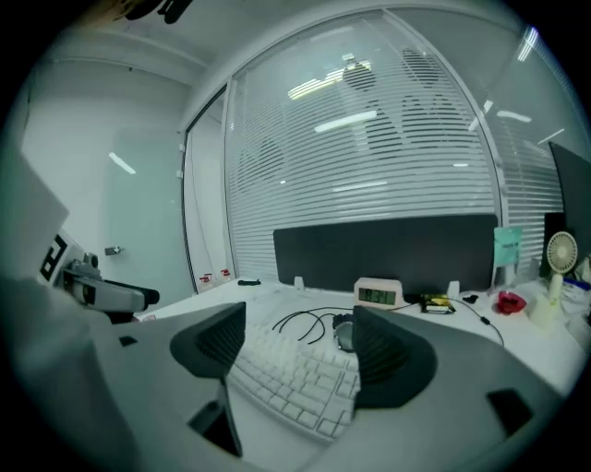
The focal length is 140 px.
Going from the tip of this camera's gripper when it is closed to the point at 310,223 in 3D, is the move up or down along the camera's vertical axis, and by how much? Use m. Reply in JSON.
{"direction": "up", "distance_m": 0.104}

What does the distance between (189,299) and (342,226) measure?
684mm

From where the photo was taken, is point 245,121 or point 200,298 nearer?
point 200,298

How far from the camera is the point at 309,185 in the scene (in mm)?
543

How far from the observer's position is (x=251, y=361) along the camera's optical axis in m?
0.199

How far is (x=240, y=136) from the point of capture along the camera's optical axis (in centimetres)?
72.5

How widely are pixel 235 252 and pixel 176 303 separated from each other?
42.4 centimetres

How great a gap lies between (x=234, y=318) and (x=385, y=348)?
84mm

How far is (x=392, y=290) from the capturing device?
324mm

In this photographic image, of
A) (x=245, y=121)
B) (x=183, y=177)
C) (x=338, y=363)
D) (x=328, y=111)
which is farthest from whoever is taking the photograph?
(x=183, y=177)

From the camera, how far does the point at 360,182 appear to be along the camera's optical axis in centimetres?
44.7

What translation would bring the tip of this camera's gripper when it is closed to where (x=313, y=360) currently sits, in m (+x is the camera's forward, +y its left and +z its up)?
(0.084, -0.035, -0.160)

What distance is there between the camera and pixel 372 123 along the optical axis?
397 mm

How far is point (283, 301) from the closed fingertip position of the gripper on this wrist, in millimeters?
398

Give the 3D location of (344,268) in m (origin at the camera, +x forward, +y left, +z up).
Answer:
(0.447, -0.161, -0.109)

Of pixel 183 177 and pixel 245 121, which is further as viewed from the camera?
pixel 183 177

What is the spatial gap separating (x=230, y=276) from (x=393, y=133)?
1072mm

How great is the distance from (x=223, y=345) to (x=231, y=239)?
82.0 centimetres

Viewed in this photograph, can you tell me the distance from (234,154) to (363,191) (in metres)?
0.783

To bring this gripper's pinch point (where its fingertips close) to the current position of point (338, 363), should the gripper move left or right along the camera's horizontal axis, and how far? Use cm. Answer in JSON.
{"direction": "right", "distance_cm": 7.5}

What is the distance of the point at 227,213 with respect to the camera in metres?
0.782

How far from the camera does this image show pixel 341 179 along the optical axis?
482 millimetres

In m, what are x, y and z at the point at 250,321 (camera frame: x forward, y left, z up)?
(0.357, 0.133, -0.246)

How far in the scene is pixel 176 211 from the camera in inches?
47.25

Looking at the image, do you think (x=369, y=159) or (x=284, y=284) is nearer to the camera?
(x=369, y=159)

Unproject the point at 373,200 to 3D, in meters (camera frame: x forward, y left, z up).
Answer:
(0.432, -0.260, 0.122)

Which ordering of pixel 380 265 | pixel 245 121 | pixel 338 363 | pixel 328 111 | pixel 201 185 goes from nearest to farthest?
1. pixel 338 363
2. pixel 380 265
3. pixel 328 111
4. pixel 245 121
5. pixel 201 185
